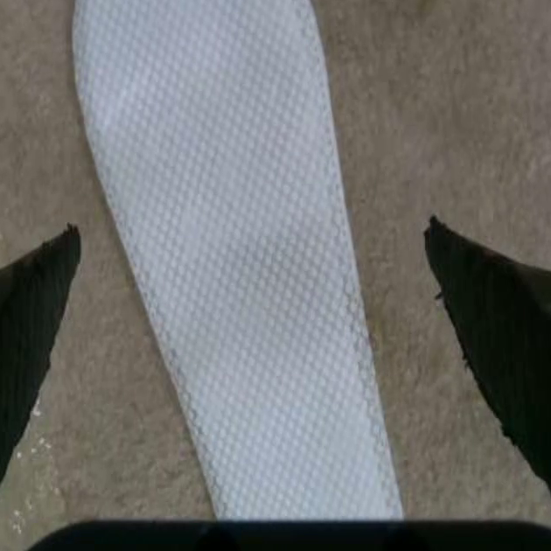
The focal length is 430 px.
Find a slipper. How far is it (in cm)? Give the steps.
Pixel: (220, 191)
Edge pixels: (123, 245), (345, 206)
Span in the image = sqrt((345 - 123)^2 + (245 - 206)^2) = 225 px
Real span: about 10.6 cm
Distance from the camera = focal length * real span / span in the image = 430 * 10.6 / 225 = 20.3 cm
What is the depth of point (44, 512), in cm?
20.7
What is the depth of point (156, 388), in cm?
20.9
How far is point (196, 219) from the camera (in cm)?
20.2
